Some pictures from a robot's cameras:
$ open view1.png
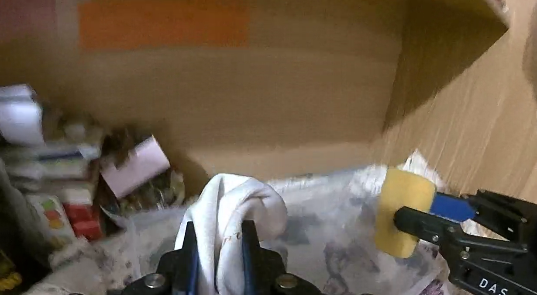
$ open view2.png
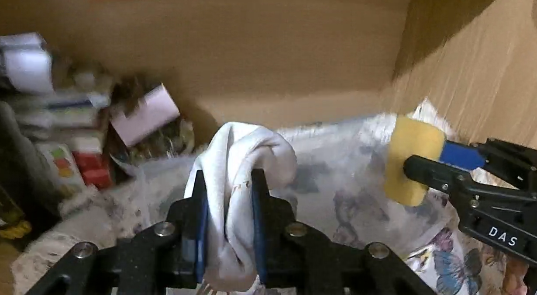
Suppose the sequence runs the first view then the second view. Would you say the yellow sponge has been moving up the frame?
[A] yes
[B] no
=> [A]
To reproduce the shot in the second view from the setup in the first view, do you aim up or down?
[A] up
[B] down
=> [B]
